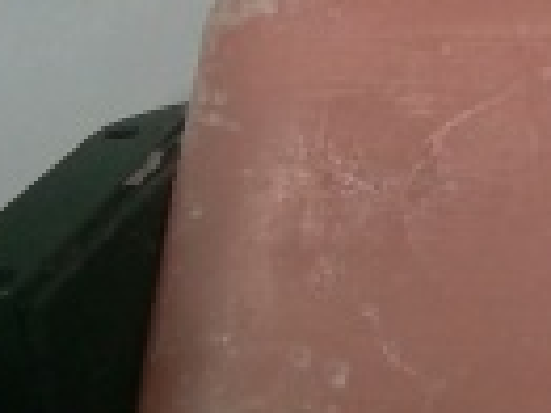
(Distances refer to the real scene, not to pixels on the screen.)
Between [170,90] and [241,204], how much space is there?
0.149 feet

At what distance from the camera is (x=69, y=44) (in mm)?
124

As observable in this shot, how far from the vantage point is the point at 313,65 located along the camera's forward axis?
0.079 m

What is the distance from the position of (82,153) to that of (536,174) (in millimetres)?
41

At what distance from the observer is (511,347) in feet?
0.221

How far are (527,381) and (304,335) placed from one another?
1.7 centimetres

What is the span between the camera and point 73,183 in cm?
8.2

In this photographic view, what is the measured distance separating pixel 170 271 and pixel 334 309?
1.5cm

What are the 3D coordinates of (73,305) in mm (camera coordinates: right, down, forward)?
(-14, 7, 72)

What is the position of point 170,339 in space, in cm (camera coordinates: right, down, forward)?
(-0.7, 1.0, 7.6)

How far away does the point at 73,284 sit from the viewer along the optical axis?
72mm

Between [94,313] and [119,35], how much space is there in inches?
2.24

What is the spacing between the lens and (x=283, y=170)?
0.076m

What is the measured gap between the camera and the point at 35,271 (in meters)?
0.070

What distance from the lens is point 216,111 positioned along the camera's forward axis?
0.263 feet

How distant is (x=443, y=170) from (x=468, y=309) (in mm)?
11

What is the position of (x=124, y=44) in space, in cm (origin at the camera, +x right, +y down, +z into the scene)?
(-1.9, -2.1, 12.2)

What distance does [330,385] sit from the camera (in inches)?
2.74
